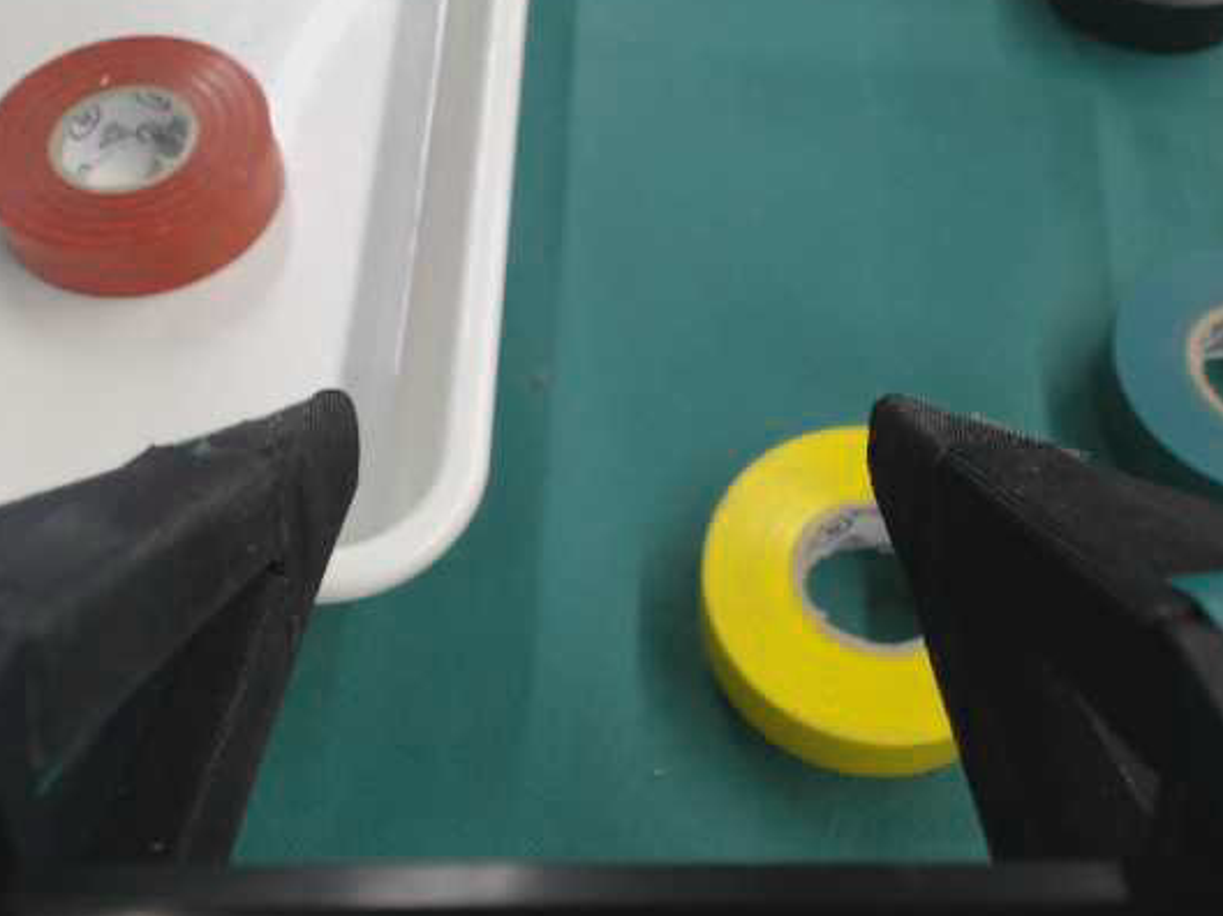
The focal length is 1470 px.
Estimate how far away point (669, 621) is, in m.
0.327
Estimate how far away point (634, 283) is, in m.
0.378
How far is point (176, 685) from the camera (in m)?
0.134
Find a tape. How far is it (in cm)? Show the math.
Pixel: (851, 704)
Edge pixels: (763, 460), (852, 773)
Apparent size = √((852 − 763)² + (773 − 460)²) = 325 px
Physical size ≈ 6.9 cm
Depth = focal length × physical size ÷ apparent size = 1470 × 6.9 ÷ 325 = 31.2 cm
